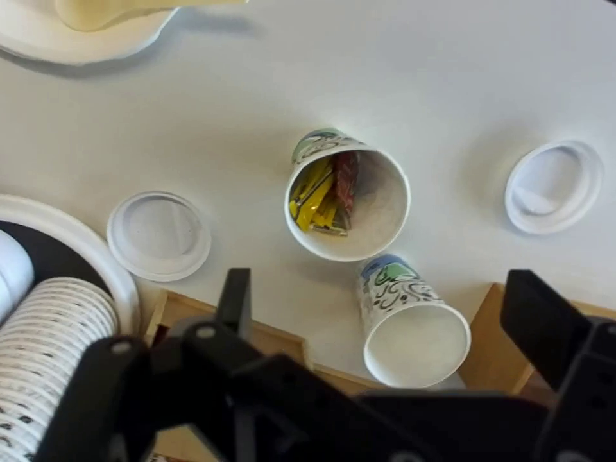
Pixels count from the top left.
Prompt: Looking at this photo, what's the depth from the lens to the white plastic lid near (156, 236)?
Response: About 0.44 m

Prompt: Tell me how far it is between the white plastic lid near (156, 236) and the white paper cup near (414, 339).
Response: About 0.26 m

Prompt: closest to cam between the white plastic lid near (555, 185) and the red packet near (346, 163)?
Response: The red packet

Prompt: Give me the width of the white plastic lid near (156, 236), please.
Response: About 0.09 m

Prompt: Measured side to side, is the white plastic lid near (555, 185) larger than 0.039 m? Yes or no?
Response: Yes

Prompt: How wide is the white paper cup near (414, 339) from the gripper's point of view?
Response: About 0.11 m

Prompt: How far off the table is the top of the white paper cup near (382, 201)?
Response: About 0.11 m

